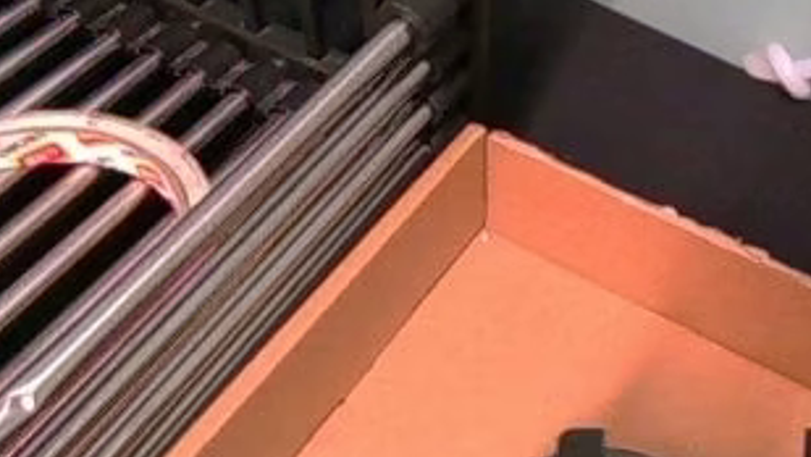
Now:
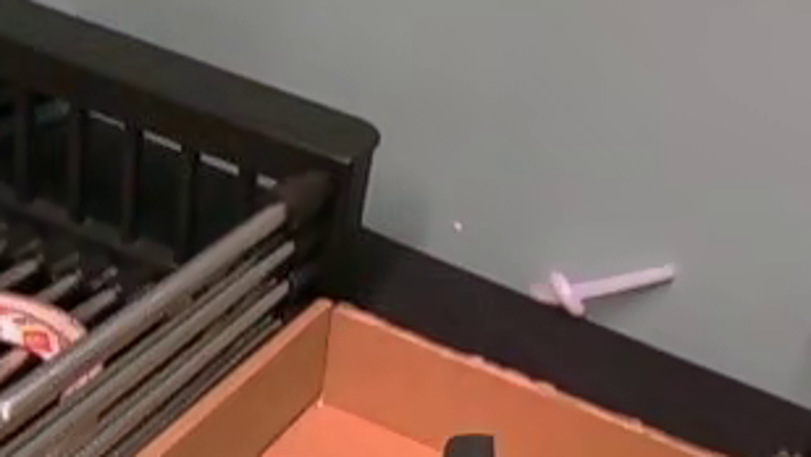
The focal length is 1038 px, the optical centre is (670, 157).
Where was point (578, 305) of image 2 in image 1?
[803, 86]
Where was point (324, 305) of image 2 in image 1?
[475, 134]
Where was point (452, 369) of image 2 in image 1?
[637, 218]
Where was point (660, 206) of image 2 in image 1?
out of view
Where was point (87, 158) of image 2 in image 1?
out of view
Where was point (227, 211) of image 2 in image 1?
out of view
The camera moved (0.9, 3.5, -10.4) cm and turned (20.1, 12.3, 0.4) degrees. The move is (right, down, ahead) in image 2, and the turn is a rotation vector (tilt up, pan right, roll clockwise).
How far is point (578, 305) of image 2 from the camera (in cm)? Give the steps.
Match in image 1: (803, 86)
Lens distortion: small
With the camera's turn undone = (803, 86) rotated by (-20.1, -12.3, -0.4) degrees = (578, 459)
Shift in y = 459 - 305 = 154 px
Pixels from centre = 459 - 157 = 302 px
Depth = (focal length * move down - pixels from centre * move ahead) / shift = (1038 * 3.5 - 302 * (-10.4)) / 154 = (3633 - (-3140.8)) / 154 = 6773.8 / 154 = 44.0 cm
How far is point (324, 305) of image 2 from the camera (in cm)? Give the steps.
Match in image 1: (475, 134)
Lens distortion: small
With the camera's turn undone = (475, 134) rotated by (-20.1, -12.3, -0.4) degrees = (210, 527)
Shift in y = 527 - 305 = 222 px
Pixels from centre = 527 - 157 = 370 px
Depth = (focal length * move down - pixels from centre * move ahead) / shift = (1038 * 3.5 - 370 * (-10.4)) / 222 = (3633 - (-3848)) / 222 = 7481 / 222 = 33.7 cm
